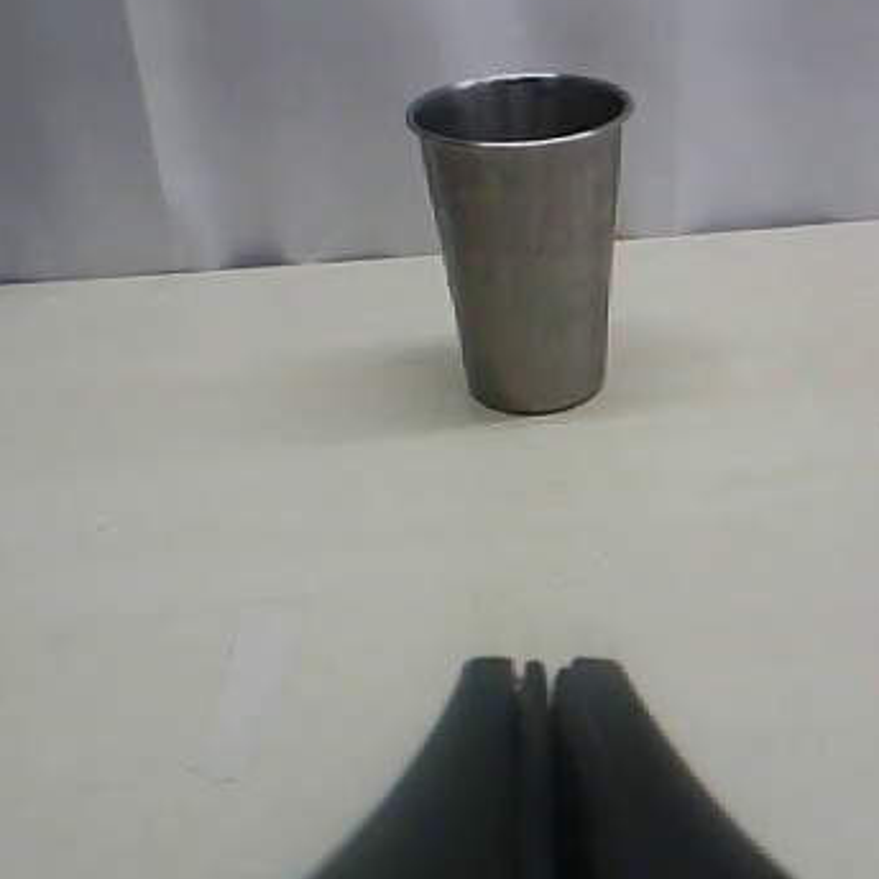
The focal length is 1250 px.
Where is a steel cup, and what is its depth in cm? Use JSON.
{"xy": [522, 241], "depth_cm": 47.5}
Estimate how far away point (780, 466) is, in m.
0.48
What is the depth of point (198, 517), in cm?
47.3
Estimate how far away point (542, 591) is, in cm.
42.4
